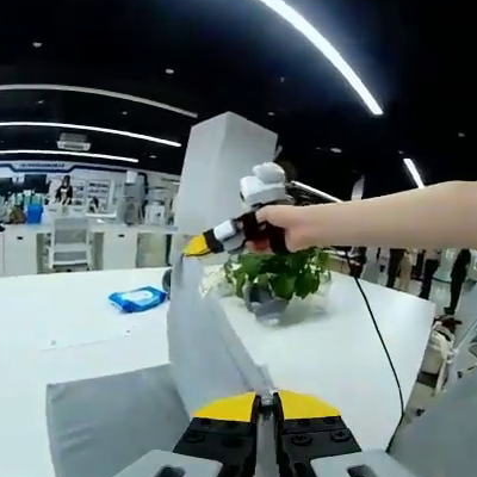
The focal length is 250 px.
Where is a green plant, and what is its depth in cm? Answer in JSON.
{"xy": [297, 273], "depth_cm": 84.5}
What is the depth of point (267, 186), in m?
0.369
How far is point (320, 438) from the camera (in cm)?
6.9
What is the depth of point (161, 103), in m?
2.986
